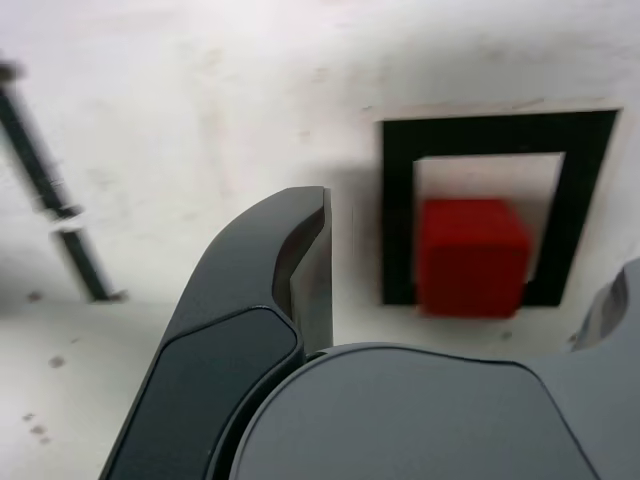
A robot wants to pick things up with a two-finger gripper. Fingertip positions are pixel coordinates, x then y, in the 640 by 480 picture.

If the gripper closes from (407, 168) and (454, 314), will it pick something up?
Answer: Yes

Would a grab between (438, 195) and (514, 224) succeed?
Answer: No

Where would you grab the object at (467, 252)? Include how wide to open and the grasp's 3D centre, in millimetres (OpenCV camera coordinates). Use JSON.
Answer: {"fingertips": [[392, 246], [532, 244]], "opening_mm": 63, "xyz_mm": [67, 2, 182]}

